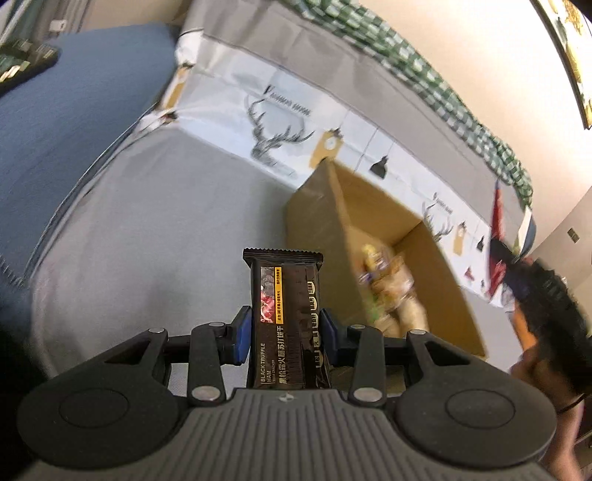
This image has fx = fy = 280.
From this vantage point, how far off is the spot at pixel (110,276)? around 24.4 cm
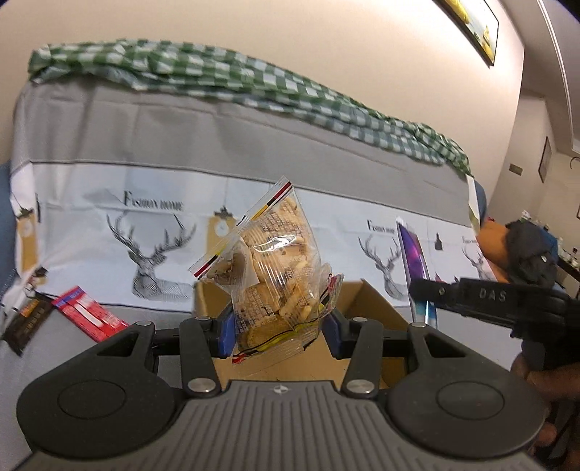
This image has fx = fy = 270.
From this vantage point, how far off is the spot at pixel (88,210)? around 43.8 cm
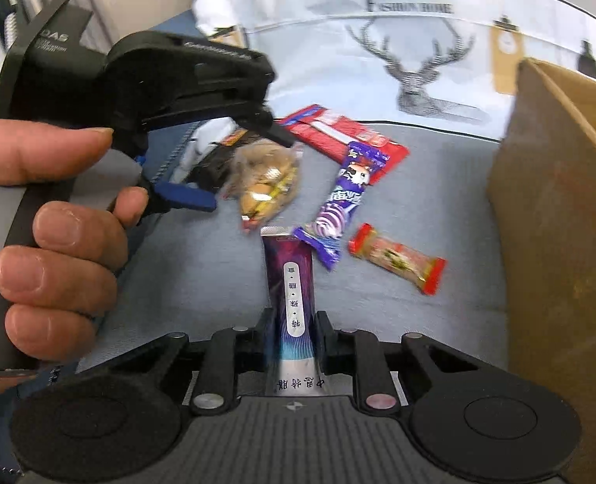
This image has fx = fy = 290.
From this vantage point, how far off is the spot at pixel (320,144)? around 28.5 cm
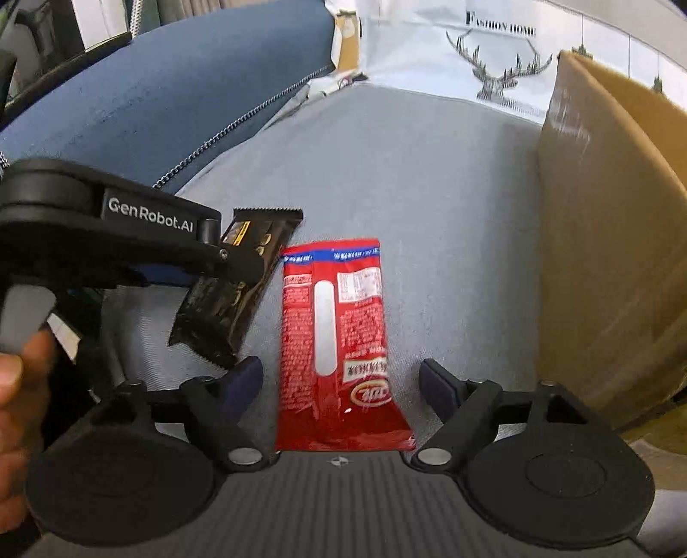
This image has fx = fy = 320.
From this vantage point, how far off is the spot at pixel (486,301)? around 19.5 cm
